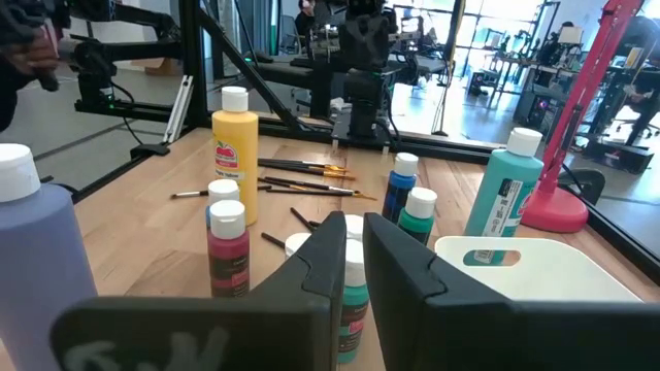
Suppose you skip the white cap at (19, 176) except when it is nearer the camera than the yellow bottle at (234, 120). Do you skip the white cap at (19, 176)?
no
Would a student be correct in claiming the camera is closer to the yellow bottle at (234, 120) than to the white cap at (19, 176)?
no
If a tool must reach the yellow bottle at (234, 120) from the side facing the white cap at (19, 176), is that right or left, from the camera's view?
left
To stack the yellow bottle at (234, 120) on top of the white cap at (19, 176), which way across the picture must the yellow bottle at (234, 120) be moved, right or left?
left
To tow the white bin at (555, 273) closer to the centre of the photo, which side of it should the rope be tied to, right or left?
left
